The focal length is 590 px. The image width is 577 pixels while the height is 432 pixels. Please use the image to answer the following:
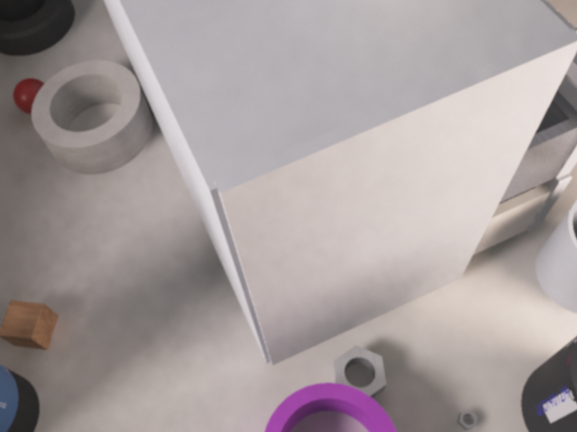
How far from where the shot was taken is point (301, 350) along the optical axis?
19.46 inches

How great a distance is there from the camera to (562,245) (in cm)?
46.7

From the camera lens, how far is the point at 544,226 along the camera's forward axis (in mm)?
544

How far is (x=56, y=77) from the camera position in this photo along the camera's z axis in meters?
0.607

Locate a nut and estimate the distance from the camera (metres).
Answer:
[364,360], 0.478 metres

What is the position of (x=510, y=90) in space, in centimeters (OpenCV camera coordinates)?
(10.6, -6.0, 28.8)

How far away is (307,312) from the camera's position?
42.3 centimetres

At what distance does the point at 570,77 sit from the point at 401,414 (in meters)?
0.276

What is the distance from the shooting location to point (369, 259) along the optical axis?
1.280 ft

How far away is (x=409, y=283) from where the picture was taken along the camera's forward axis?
0.470 m

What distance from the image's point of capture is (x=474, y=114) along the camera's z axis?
0.292 metres

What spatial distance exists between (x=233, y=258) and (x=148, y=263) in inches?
10.18

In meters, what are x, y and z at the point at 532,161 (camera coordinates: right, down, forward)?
(0.166, -0.037, 0.410)

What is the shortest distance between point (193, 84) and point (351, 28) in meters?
0.083
